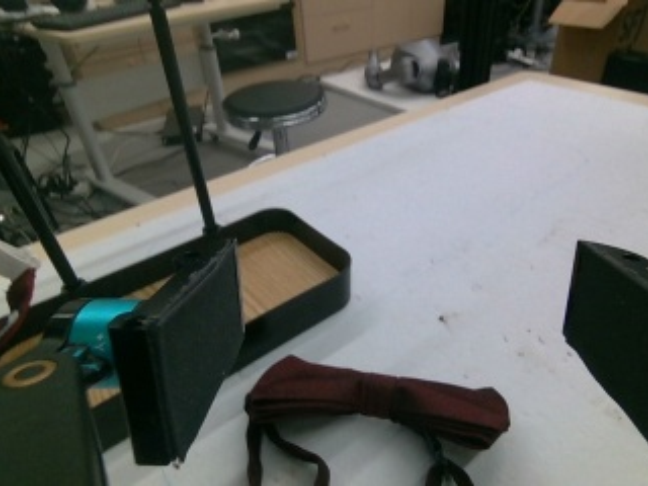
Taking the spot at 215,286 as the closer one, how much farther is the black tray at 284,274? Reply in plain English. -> The black tray at 284,274 is farther by 0.222 m.
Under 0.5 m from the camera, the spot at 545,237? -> Yes
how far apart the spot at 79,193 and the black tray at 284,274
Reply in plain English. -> About 1.733 m.
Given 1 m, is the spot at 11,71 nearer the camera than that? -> No
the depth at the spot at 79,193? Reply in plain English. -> It's roughly 1.766 m from the lens.
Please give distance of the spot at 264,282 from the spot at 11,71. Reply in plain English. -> That's roughly 2.532 m.
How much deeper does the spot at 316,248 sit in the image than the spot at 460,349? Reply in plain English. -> 0.065 m behind.
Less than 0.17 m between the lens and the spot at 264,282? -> No
